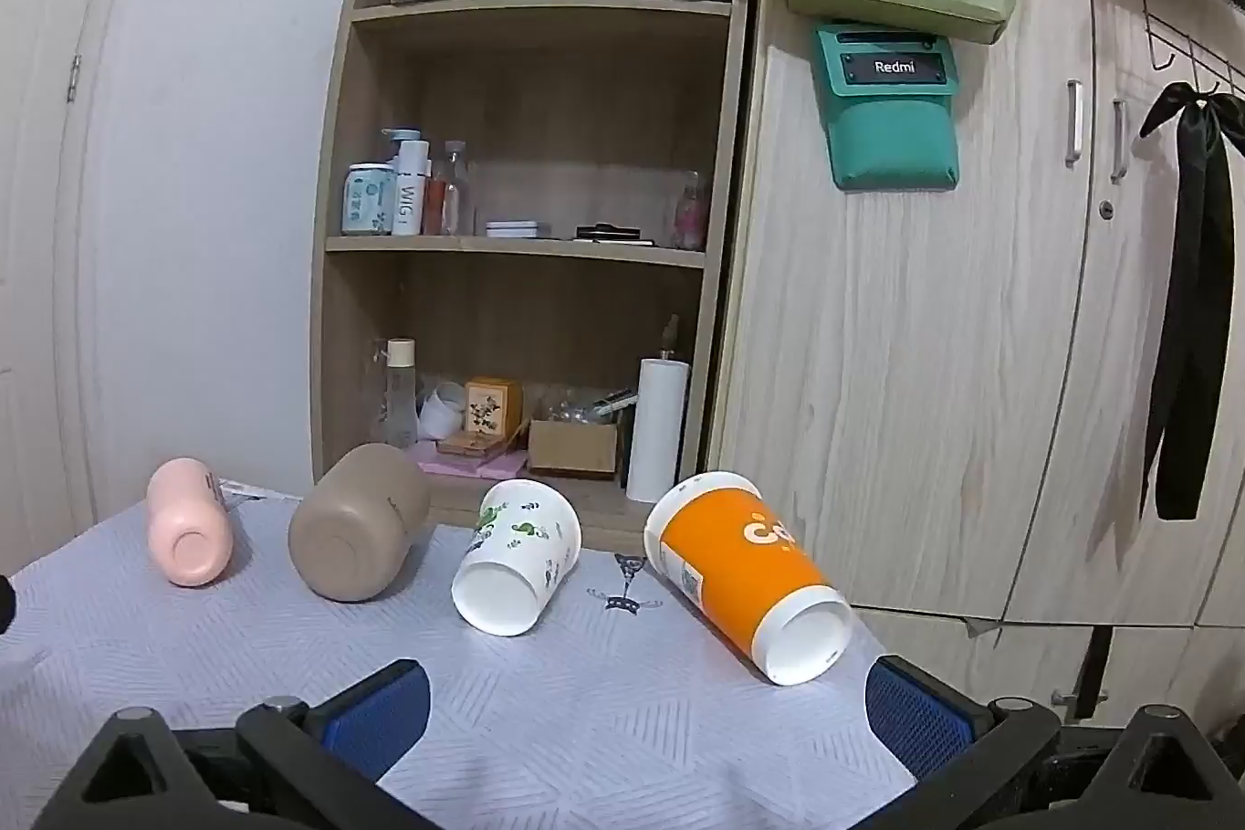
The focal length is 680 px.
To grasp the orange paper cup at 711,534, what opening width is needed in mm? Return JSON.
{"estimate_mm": 68}
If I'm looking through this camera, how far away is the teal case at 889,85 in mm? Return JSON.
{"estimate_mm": 525}
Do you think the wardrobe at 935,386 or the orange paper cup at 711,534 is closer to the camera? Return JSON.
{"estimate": "orange paper cup"}
